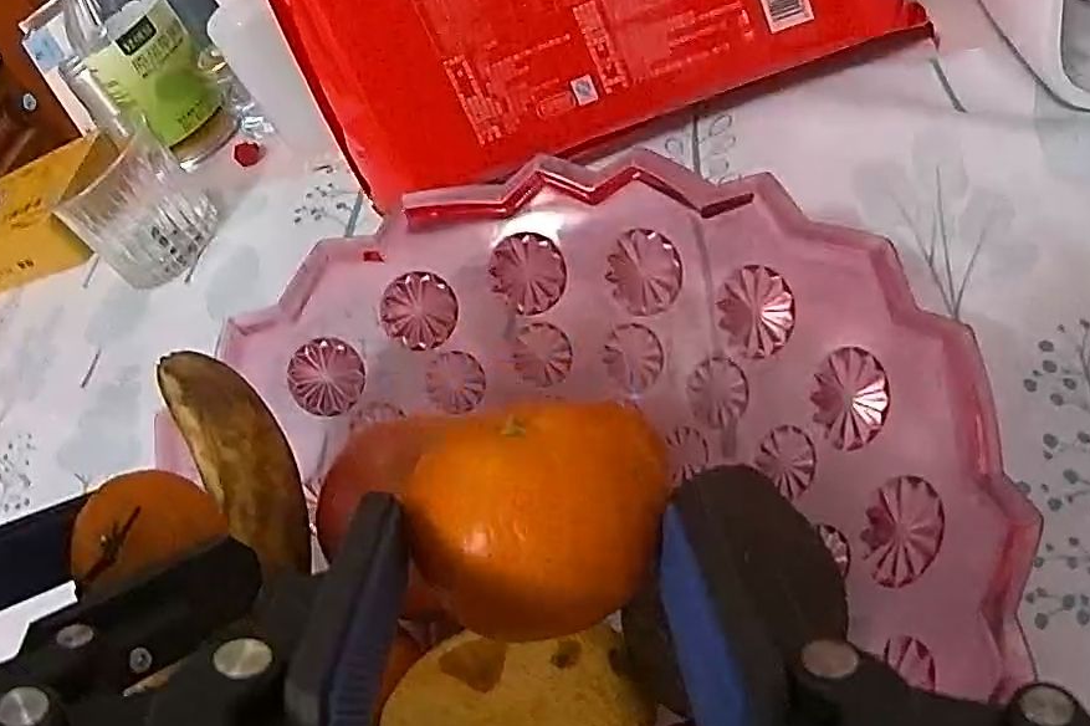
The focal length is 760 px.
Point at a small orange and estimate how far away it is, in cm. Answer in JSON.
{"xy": [536, 511], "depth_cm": 10.7}
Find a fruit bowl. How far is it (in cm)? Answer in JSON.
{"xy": [771, 337], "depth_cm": 22.8}
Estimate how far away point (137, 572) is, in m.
0.125
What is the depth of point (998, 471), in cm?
15.1
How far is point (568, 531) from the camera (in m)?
0.107
